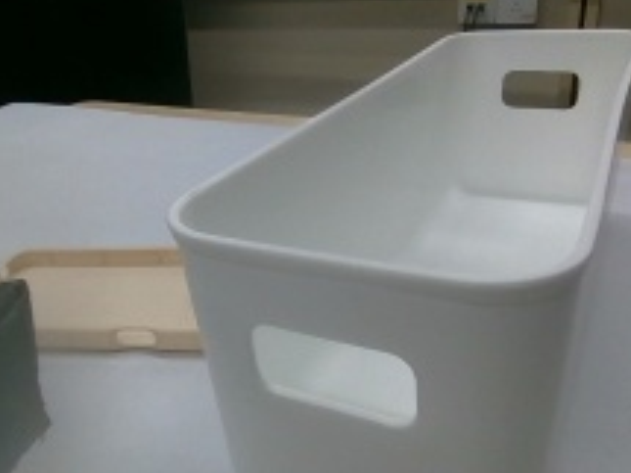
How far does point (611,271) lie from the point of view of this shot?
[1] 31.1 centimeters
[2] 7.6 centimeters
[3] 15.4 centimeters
1
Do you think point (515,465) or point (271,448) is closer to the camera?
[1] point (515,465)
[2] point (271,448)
1
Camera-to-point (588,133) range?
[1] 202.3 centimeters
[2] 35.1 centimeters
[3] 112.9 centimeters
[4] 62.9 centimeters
2
